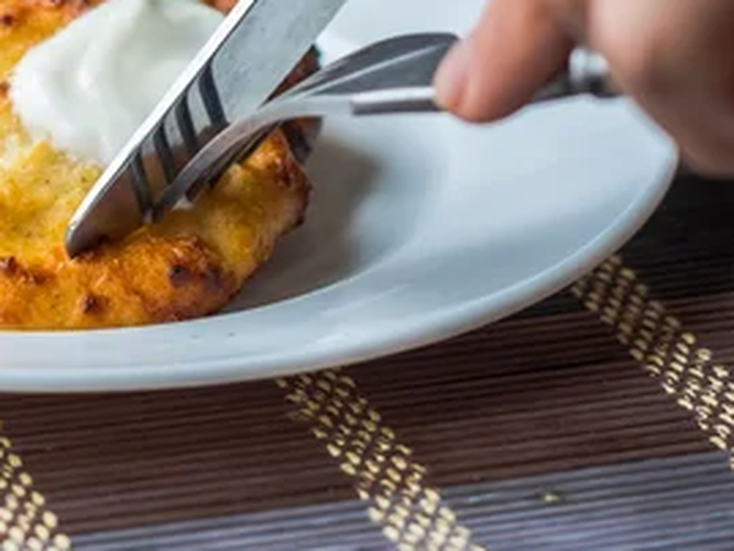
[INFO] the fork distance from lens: 0.608 meters.
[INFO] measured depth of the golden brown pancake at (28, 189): 0.636 meters.
